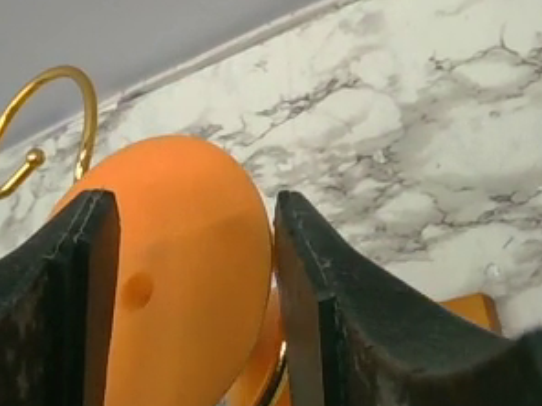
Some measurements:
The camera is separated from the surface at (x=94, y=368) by 12.1 centimeters.
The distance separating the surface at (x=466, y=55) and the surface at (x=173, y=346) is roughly 43.6 centimeters.
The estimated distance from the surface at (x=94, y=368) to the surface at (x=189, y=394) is 2.4 centimeters.
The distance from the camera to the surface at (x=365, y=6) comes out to 59.4 centimeters.
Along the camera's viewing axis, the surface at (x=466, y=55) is 52.5 centimeters out.
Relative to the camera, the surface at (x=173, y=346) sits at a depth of 14.4 centimeters.
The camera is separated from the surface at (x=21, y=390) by 7.9 centimeters.
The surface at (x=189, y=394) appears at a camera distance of 13.9 centimeters.
